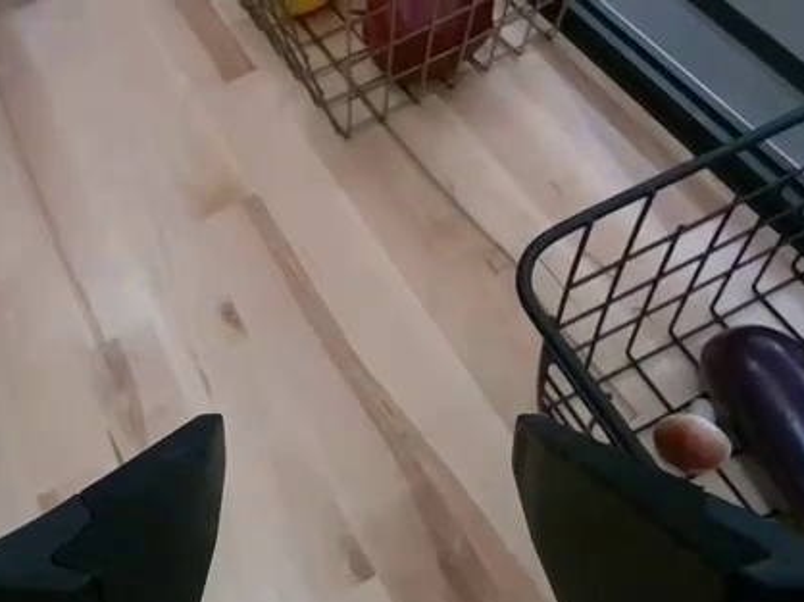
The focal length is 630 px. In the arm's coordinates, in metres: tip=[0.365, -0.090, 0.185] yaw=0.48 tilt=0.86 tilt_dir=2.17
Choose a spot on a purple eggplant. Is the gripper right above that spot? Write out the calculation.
Purple eggplant: at (779, 402)
Spot straight below the gripper: (409, 588)
Error right in the picture ~ 0.156 m
Error up in the picture ~ 0.064 m
Picture right, in the arm's axes = (cos(yaw), sin(yaw)) = (cos(0.48), sin(0.48)) = (0.887, 0.462)
Picture up, in the arm's axes = (-sin(yaw), cos(yaw)) = (-0.462, 0.887)
Move = error right * picture right + error up * picture up = 0.156 * (0.887, 0.462) + 0.064 * (-0.462, 0.887) = (0.109, 0.129) m
Target = tip + move = (0.365, -0.090) + (0.109, 0.129) = (0.474, 0.039) m
Length of the move = sqrt(0.109**2 + 0.129**2) = 0.169 m
Lined up (within 0.02 m)? 0.169 >= 0.02, so no
